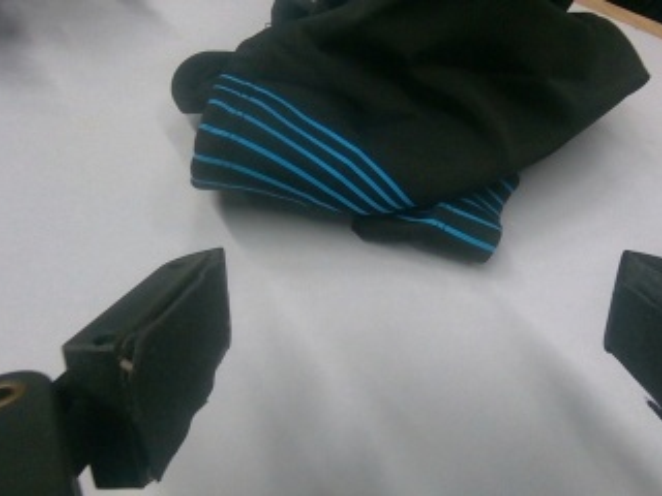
* **point [309, 75] camera distance (mm):** 183
* **point [443, 387] z distance from camera (mm):** 149
* **farther from viewpoint point [363, 139] vs point [46, 147]:** point [46, 147]
